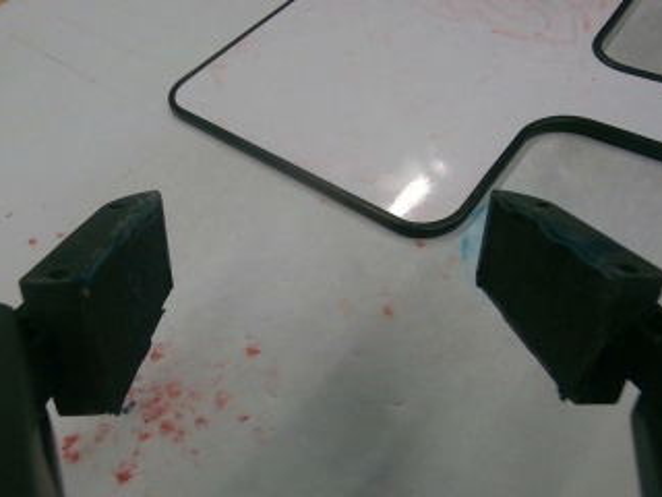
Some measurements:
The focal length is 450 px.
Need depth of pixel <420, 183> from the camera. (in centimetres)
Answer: I'd say 17.3 cm.
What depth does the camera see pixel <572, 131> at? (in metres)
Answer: That's 0.184 m.
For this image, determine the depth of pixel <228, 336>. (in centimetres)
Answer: The depth is 14.7 cm.
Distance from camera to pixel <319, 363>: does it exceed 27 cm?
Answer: No
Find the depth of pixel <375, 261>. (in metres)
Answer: Somewhere near 0.159 m.
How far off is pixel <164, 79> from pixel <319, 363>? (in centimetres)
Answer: Somewhere around 18.0 cm.
